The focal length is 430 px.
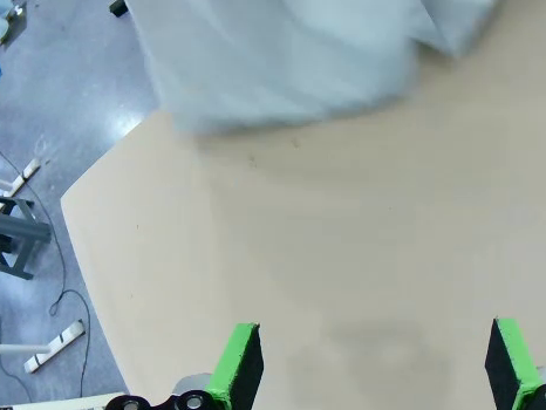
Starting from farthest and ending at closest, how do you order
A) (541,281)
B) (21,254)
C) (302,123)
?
(21,254)
(302,123)
(541,281)

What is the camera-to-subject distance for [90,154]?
1892 mm

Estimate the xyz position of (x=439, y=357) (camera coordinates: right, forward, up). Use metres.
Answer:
(0.168, 0.389, -0.157)

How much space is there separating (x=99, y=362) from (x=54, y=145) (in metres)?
1.129

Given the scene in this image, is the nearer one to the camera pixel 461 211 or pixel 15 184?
pixel 461 211

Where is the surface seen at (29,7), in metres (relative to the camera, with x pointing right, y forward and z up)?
(-1.845, 2.560, 1.445)

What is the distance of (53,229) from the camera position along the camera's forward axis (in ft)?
6.288

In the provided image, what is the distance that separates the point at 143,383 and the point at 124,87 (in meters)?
1.677

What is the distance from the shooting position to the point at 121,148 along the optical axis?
0.614 metres

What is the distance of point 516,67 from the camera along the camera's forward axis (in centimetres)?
41.2

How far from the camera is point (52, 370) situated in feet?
5.848

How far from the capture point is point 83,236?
0.611 meters

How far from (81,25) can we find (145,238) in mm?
2194

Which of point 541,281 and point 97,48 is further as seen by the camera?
point 97,48

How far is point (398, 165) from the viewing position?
0.447m

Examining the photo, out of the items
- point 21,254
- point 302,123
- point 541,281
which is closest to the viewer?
point 541,281

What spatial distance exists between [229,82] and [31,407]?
1.465 meters

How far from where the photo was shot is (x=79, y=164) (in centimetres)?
191.7

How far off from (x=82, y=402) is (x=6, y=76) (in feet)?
7.299

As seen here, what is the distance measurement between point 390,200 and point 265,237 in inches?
5.89

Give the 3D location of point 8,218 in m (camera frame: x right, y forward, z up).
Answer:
(-1.244, 1.725, -0.070)

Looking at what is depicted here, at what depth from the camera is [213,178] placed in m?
0.536
